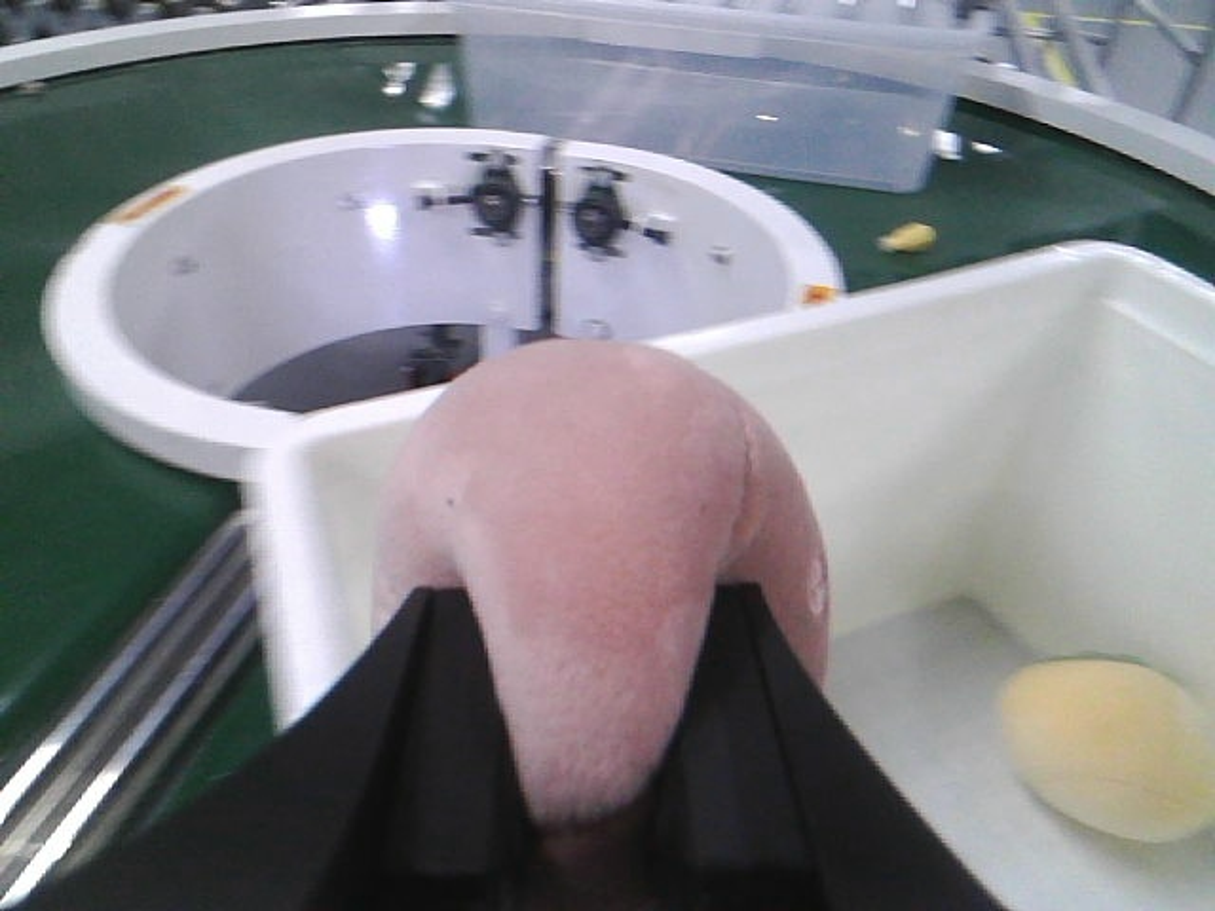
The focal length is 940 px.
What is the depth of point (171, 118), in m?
1.185
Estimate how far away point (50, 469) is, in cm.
59.4
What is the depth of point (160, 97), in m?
1.244
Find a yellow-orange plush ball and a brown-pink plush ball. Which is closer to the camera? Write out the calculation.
Yellow-orange plush ball: pixel (1111, 744), depth ≈ 38.8 cm
Brown-pink plush ball: pixel (589, 513), depth ≈ 10.1 cm
Depths: 10.1 < 38.8
Answer: brown-pink plush ball
